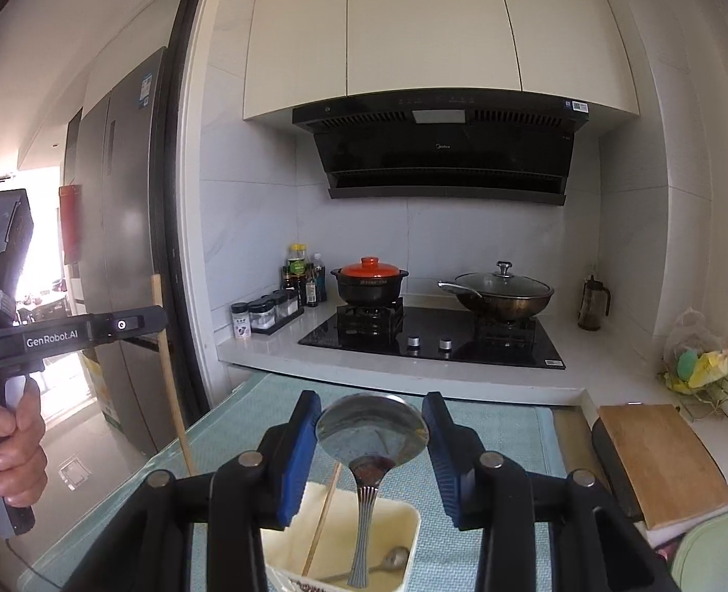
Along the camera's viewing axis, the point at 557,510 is 2.2 in out.
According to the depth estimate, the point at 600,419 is 18.2 in from the camera.
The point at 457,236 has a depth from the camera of 46.1 in.
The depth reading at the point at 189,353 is 34.1 in.
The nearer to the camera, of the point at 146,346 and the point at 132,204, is the point at 132,204.
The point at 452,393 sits 27.4 in from the camera.
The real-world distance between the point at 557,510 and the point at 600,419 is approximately 24.0 in.
